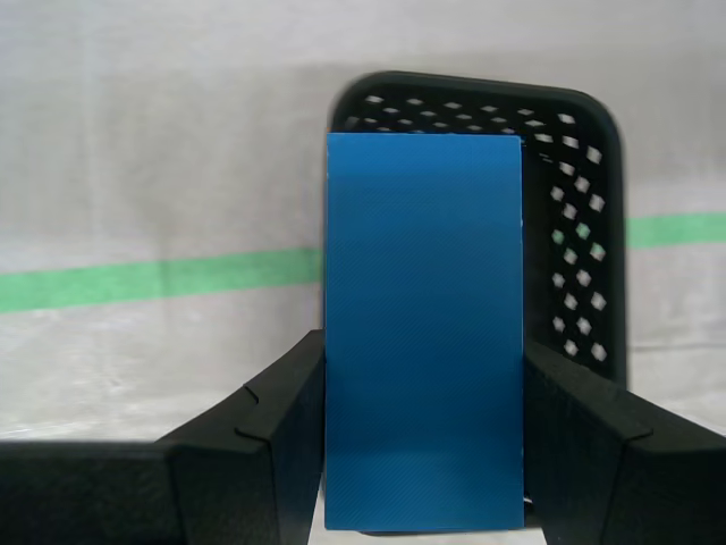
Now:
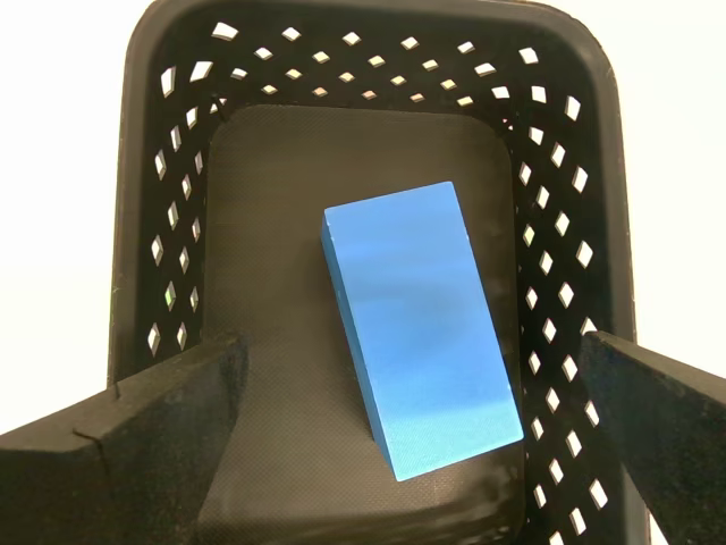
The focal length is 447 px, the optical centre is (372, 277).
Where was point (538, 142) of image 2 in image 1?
[568, 174]
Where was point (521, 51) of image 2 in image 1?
[558, 115]
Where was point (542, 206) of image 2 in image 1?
[570, 218]
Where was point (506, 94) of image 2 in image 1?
[547, 139]
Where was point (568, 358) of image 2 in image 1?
[584, 321]
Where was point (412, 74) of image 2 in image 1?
[484, 124]
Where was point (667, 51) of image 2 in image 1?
[662, 103]
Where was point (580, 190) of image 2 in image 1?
[598, 211]
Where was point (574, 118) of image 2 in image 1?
[596, 162]
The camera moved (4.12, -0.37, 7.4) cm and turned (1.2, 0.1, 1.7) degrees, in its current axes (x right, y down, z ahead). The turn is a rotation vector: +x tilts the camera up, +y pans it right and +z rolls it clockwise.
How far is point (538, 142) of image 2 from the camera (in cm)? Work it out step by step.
Match in image 1: (568, 174)
Lens distortion: small
With the camera's turn undone = (568, 174) rotated by (-1.2, -0.1, -1.7) degrees = (563, 178)
Parallax in y = 178 - 142 = 36 px
Pixels from centre = 178 - 277 = -99 px
Depth = (focal length * move down - pixels from centre * move ahead) / parallax = (447 * (-0.37) - (-99) * 7.4) / 36 = (-165.39 - (-732.6)) / 36 = 567.21 / 36 = 15.8 cm
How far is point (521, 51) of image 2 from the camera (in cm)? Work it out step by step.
Match in image 1: (558, 115)
Lens distortion: small
With the camera's turn undone = (558, 115) rotated by (-1.2, -0.1, -1.7) degrees = (551, 120)
Parallax in y = 120 - 51 = 69 px
Pixels from centre = 120 - 277 = -157 px
Depth = (focal length * move down - pixels from centre * move ahead) / parallax = (447 * (-0.37) - (-157) * 7.4) / 69 = (-165.39 - (-1161.8)) / 69 = 996.41 / 69 = 14.4 cm
